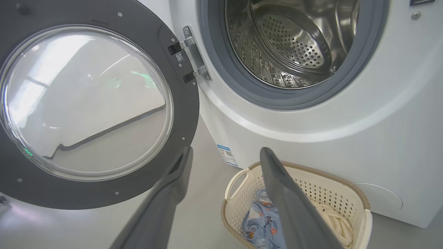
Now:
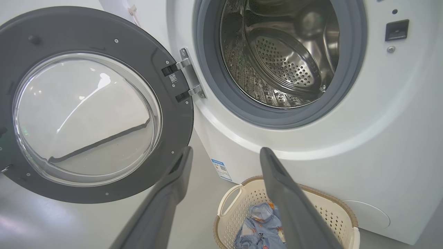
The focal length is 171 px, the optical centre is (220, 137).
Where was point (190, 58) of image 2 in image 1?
[194, 37]
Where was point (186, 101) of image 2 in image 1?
[193, 82]
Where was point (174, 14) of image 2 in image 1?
out of view
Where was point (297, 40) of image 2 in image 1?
[307, 17]
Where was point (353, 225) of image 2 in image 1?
[364, 207]
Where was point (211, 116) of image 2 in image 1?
[216, 99]
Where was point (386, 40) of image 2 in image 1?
[411, 4]
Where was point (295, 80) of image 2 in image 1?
[304, 61]
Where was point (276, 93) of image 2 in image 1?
[283, 75]
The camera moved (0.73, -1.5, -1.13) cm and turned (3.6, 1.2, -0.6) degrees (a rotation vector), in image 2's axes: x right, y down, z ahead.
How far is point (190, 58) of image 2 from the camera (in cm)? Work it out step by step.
Same point in image 1: (194, 37)
Lens distortion: small
Corrected for the turn = (194, 37) rotated by (-3.6, -1.2, 0.6) degrees = (192, 50)
Shift in y = 50 - 58 = -8 px, too small to triangulate
Estimated depth: about 43.3 cm
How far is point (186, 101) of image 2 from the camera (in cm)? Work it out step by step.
Same point in image 1: (193, 82)
Lens distortion: small
Corrected for the turn = (193, 82) rotated by (-3.6, -1.2, 0.6) degrees = (190, 93)
Shift in y = 93 - 101 = -8 px, too small to triangulate
Estimated depth: about 46.3 cm
